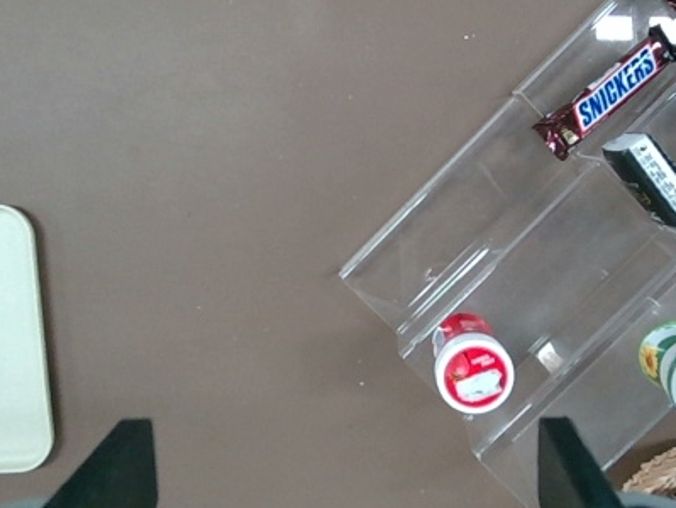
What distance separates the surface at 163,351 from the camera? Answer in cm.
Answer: 65.5 centimeters
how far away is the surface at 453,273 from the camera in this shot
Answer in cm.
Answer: 62.0 centimeters
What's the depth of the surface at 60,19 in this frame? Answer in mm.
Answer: 611 millimeters
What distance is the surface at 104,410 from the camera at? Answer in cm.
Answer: 67.0 centimeters
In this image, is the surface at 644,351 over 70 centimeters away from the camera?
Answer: no
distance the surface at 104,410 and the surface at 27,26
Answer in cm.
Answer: 35.9 centimeters
